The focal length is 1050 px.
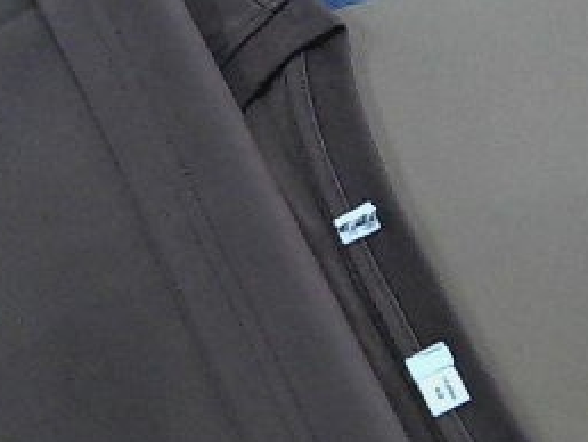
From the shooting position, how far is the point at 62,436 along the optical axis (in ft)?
1.12

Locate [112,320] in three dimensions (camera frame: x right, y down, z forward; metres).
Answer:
(-0.059, 0.032, 0.340)

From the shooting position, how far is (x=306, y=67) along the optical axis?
0.34 m

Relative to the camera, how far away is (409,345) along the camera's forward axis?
0.31m

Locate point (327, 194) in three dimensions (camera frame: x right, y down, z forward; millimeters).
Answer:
(10, -8, 331)

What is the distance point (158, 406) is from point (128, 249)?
0.169ft

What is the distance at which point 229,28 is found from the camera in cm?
35.2

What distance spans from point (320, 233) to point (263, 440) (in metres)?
0.07

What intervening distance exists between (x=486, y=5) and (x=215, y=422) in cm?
15.4

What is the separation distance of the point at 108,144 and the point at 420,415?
132 mm

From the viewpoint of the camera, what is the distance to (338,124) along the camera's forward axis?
0.34m

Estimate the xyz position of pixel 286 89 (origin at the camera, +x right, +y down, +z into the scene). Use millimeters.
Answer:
(-3, -42, 343)

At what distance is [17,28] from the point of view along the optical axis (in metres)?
0.37

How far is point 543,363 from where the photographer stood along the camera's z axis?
30.2 centimetres

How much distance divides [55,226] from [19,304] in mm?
29

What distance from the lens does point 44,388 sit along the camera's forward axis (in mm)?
347

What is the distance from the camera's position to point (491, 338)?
0.31 m
